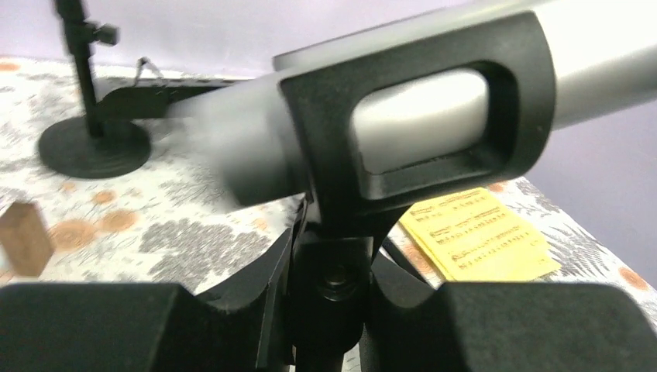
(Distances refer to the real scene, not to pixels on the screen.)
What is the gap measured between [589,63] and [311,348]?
9.5cm

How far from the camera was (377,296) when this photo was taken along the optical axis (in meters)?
0.073

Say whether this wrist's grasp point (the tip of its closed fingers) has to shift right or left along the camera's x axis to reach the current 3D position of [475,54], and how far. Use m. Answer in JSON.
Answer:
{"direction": "right", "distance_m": 0.027}

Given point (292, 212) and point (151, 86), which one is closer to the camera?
point (151, 86)

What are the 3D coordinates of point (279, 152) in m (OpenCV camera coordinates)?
(-0.009, -0.007, 0.062)

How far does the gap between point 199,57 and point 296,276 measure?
24.34 inches

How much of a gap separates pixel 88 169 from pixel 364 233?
1.274ft

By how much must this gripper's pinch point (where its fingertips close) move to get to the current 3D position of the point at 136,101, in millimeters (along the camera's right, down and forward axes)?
(-186, -105, 172)

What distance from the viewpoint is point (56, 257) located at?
287 millimetres

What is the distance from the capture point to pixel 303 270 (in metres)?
0.087

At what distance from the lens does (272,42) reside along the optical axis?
0.634 m

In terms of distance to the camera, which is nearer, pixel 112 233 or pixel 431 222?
pixel 112 233

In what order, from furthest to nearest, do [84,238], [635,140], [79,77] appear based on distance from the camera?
[635,140], [79,77], [84,238]

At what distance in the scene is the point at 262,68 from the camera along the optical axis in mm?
664

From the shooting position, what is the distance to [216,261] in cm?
32.8

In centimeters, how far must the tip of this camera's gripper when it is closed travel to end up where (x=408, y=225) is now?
31.4

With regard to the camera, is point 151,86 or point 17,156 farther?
point 17,156

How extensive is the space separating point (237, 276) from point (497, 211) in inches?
20.52

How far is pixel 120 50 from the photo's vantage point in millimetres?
542

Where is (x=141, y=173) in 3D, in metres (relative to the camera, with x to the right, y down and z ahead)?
(-0.221, -0.019, 0.388)

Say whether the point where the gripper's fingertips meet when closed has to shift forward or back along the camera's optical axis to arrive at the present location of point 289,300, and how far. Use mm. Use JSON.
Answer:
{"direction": "back", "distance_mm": 54}

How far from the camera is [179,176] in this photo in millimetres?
402

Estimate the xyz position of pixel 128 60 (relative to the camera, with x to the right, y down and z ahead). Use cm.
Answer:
(-34.0, -21.9, 55.7)

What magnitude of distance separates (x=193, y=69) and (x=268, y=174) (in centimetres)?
63.5

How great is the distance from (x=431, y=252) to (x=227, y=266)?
0.812ft

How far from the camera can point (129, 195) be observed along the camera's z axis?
1.177 feet

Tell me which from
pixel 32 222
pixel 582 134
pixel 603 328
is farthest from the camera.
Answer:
pixel 582 134
